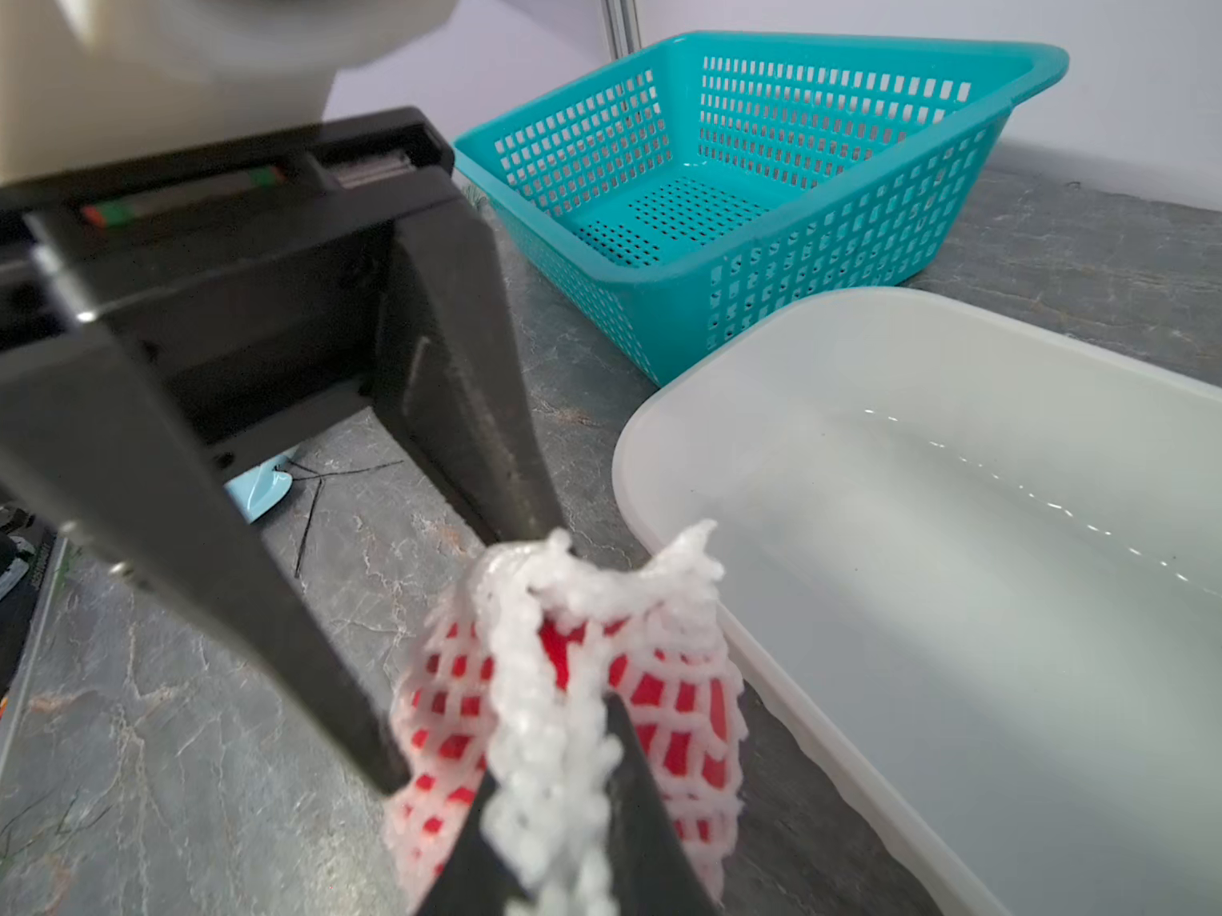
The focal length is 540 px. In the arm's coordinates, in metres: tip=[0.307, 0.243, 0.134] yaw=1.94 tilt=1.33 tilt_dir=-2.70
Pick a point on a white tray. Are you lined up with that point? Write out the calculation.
White tray: pixel (1018, 544)
Where the gripper would land if lowered vertically: (667, 889)
Gap right in the image ≈ 0.147 m
Gap up in the image ≈ 0.090 m
Image right, in the arm's axes = (cos(yaw), sin(yaw)) = (cos(1.94), sin(1.94)) = (-0.361, 0.933)
Image up, in the arm's axes = (-sin(yaw), cos(yaw)) = (-0.933, -0.361)
Move = gap right × image right + gap up × image up = 0.147 × (-0.361, 0.933) + 0.090 × (-0.933, -0.361) = (-0.137, 0.105) m
Goal = tip + move = (0.307, 0.243) + (-0.137, 0.105) = (0.170, 0.348) m
Distance to move = √((-0.137)² + 0.105²) = 0.173 m
Lined up (within 0.02 m)? 0.173 ≥ 0.02, so no
